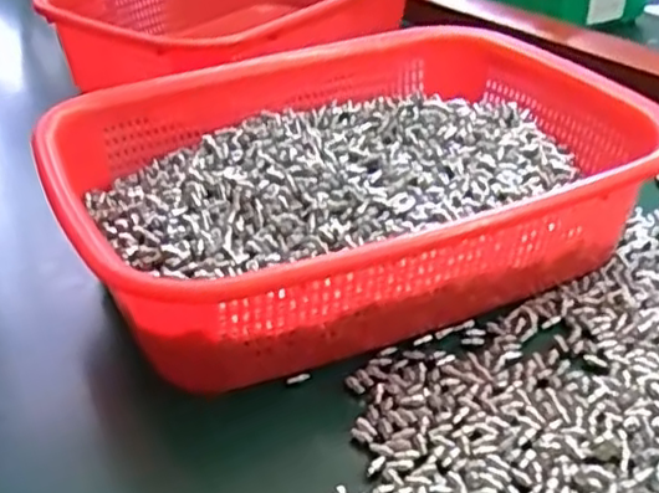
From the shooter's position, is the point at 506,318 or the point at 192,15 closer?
the point at 506,318

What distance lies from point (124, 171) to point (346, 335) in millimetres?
180

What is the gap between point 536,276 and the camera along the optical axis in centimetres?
38.4

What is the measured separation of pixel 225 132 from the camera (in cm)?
45.0

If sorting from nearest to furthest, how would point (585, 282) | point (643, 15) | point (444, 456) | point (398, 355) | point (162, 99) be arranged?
point (444, 456), point (398, 355), point (585, 282), point (162, 99), point (643, 15)

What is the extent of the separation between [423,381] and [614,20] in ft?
1.626

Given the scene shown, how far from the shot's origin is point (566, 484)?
29.3 centimetres

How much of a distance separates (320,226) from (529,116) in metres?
0.162

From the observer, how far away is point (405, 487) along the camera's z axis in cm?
29.5

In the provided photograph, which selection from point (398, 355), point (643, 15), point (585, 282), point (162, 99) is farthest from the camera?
point (643, 15)

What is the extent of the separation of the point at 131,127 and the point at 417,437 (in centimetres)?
23.8

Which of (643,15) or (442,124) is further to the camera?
(643,15)

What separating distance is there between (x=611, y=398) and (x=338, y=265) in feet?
0.426

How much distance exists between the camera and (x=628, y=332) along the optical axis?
1.215 feet

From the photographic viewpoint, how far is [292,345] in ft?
1.082

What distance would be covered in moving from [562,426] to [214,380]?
0.142 metres

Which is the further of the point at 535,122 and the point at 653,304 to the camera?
the point at 535,122

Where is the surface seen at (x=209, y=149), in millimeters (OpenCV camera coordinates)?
(-66, -53, 435)

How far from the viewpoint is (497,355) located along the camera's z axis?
0.357m

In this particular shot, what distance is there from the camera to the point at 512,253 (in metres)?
0.358

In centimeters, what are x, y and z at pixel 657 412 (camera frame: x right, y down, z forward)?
(12.9, 6.6, 32.2)

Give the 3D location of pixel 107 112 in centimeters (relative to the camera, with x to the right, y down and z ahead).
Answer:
(-12.0, -7.2, 42.6)

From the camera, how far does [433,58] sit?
50.4 cm
